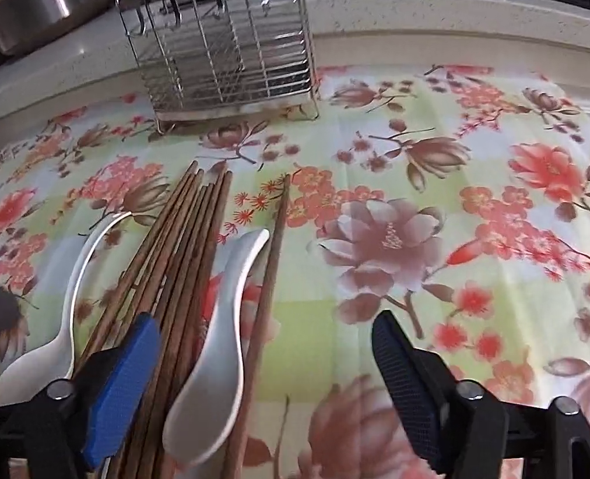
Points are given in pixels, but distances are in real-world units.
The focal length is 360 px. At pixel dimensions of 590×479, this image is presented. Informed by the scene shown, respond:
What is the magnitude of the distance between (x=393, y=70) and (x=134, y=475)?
0.430 m

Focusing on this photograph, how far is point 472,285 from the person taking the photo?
0.610 ft

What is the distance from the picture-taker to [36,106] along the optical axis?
0.392 meters

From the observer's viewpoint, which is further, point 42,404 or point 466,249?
point 466,249

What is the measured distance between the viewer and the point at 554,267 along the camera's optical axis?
18.3cm

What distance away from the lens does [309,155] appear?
28.0cm

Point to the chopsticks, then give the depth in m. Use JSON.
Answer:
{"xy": [176, 263], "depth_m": 0.220}

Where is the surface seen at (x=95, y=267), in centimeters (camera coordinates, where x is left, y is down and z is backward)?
(14.4, 2.1, -23.1)

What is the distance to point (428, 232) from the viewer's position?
21.6 centimetres

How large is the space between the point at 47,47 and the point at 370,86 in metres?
0.593

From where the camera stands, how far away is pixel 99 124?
39.4cm

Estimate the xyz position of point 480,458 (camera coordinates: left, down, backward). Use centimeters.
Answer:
(-3.7, 4.2, -5.3)

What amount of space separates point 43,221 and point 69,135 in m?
0.179

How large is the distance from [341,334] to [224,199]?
132mm

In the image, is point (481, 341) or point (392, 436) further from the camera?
point (481, 341)

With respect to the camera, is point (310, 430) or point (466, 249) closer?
point (310, 430)

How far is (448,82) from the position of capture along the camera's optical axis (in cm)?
34.4

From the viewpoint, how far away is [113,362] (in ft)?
0.275

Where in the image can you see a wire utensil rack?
(225, 47)
